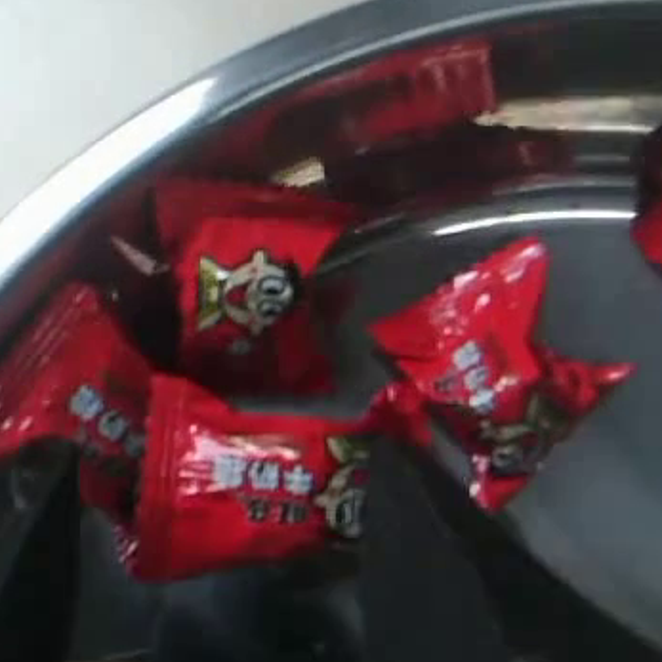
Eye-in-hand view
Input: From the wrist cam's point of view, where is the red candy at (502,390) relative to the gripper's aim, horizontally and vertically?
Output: 0.039 meters to the right and 0.008 meters up, then it's aligned.
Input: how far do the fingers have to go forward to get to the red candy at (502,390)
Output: 0.015 meters from the fingertips.
